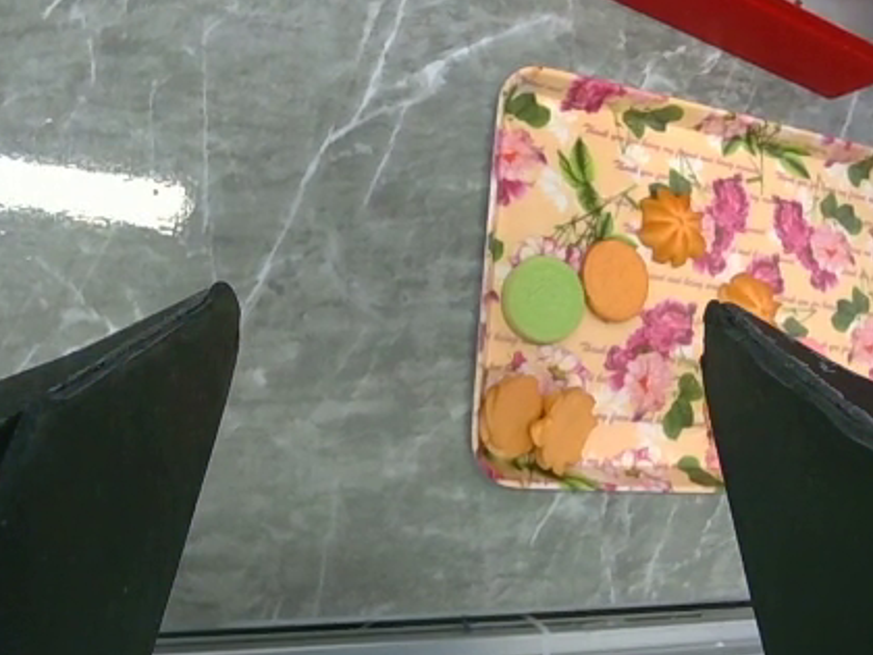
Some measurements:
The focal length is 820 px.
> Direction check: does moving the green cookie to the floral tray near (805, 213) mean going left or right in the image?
right
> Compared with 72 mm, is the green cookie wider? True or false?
false
